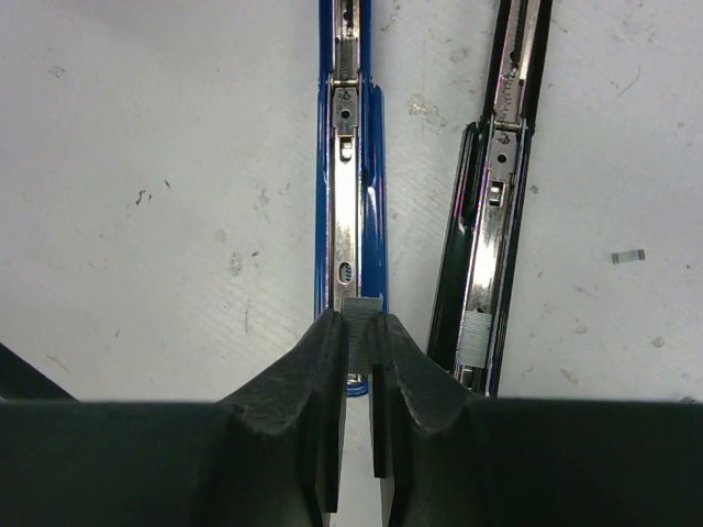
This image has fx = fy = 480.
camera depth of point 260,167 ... 0.25 m
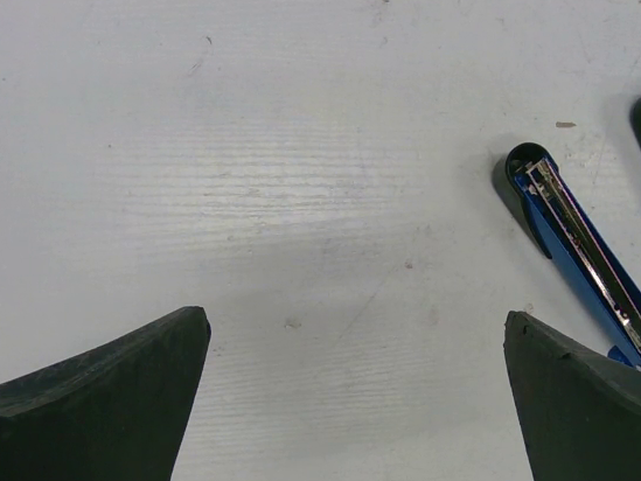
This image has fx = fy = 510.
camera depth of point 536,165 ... 0.26 m
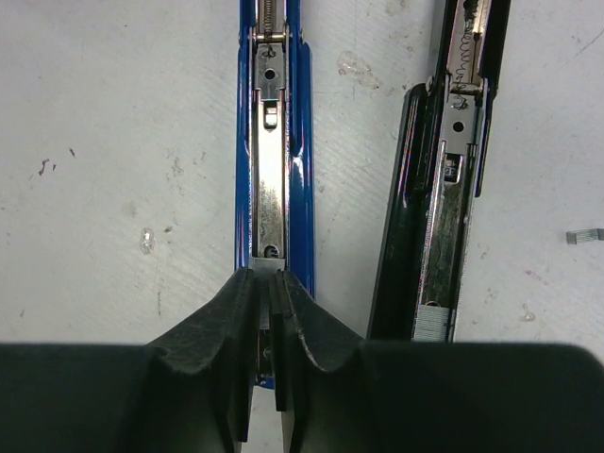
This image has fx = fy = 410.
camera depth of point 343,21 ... 0.18 m
